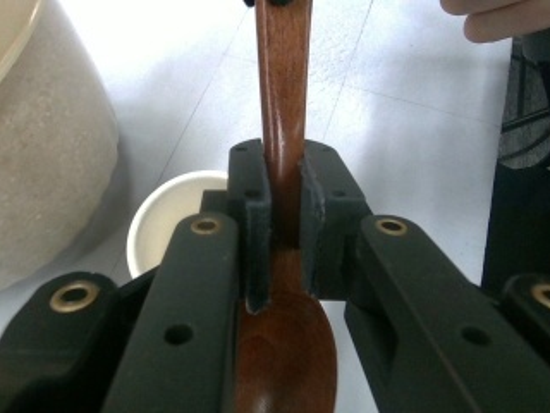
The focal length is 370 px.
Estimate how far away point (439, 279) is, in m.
0.065
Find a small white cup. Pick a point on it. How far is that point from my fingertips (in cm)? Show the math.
Where the fingertips would meet: pixel (269, 190), depth ≈ 10.8 cm
Small white cup: pixel (172, 202), depth ≈ 16.8 cm
Forward = object depth − fingertip depth = 16.8 − 10.8 = 6.0 cm
Right of the fingertips ≈ -4.1 cm
Down from the fingertips ≈ 0.3 cm
Straight-line distance = √(forward² + right² + down²) = √(6.0² + (-4.1)² + 0.3²) = 7.3 cm
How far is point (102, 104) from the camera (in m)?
0.210
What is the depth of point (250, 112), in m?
0.260
